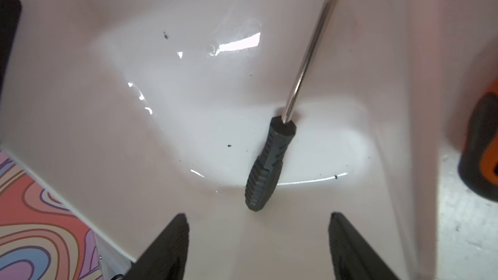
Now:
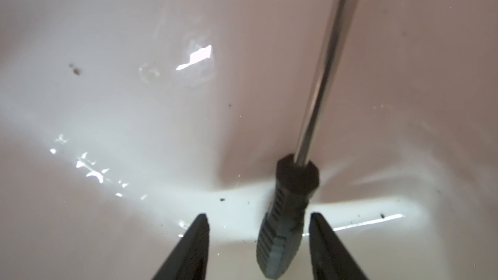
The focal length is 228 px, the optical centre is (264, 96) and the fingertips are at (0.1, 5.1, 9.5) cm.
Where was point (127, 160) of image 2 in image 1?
[174, 104]
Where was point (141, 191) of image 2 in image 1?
[175, 129]
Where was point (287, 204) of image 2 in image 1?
[274, 144]
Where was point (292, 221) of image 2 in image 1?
[275, 157]
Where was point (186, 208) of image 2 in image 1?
[202, 150]
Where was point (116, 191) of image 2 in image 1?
[159, 124]
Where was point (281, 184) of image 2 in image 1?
[272, 129]
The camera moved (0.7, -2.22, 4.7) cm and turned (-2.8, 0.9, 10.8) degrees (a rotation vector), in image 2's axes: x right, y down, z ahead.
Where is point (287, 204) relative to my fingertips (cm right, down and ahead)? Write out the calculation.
Match in image 1: (274, 144)
Lens distortion: small
With the camera's turn undone = (274, 144) rotated by (2.8, -0.9, -10.8) degrees = (278, 130)
Shift in y = 130 - 204 = -74 px
Pixels from centre = 130 - 96 = 34 px
Depth = (focal length * move down - pixels from centre * move ahead) / shift = (228 * (-2.22) - 34 * 4.7) / (-74) = (-506.16 - 159.8) / (-74) = -665.96 / (-74) = 9.0 cm
Right of the camera ~ 0.9 cm
Down from the camera ~ 4.0 cm
From the fingertips = (right, down, depth) - fingertips = (0.9, 4.0, 9.0) - (0.1, 5.1, 9.5) = (0.8, -1.1, -0.5) cm
Would closing now pinch that exact spot? maybe
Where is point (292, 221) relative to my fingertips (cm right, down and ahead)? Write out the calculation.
Match in image 1: (275, 157)
Lens distortion: small
With the camera's turn undone = (275, 157) rotated by (2.8, -0.9, -10.8) degrees = (281, 142)
Shift in y = 142 - 221 = -79 px
Pixels from centre = 142 - 96 = 46 px
Depth = (focal length * move down - pixels from centre * move ahead) / shift = (228 * (-2.22) - 46 * 4.7) / (-79) = (-506.16 - 216.2) / (-79) = -722.36 / (-79) = 9.1 cm
Right of the camera ~ 1.1 cm
Down from the camera ~ 4.7 cm
From the fingertips = (right, down, depth) - fingertips = (1.1, 4.7, 9.1) - (0.1, 5.1, 9.5) = (1.0, -0.4, -0.4) cm
Would closing now pinch that exact spot? yes
